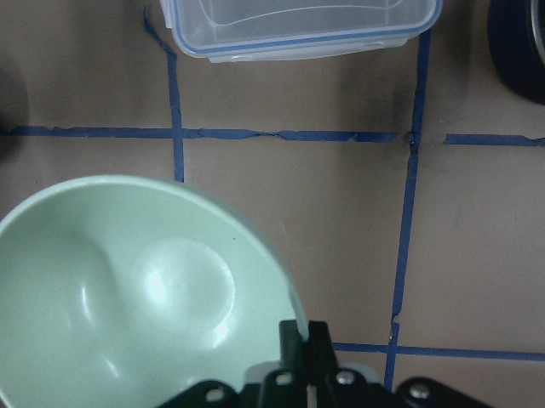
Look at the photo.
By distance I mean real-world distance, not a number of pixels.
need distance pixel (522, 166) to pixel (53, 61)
47.5 centimetres.

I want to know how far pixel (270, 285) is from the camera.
18.0 centimetres.

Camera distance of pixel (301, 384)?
11.1 centimetres.

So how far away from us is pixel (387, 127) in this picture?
38.3 centimetres.

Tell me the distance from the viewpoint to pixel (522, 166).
38.3 centimetres.

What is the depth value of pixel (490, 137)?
37.8 centimetres.

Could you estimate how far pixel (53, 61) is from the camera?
39.2 centimetres.

